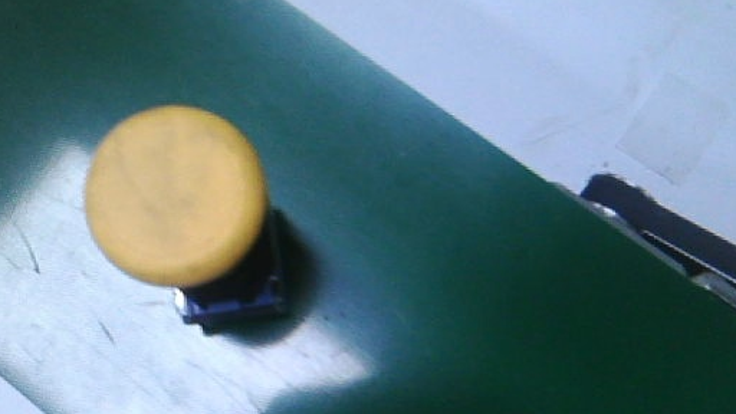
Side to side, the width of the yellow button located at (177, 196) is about 3.4 cm.
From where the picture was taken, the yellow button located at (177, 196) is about 13.5 cm away.
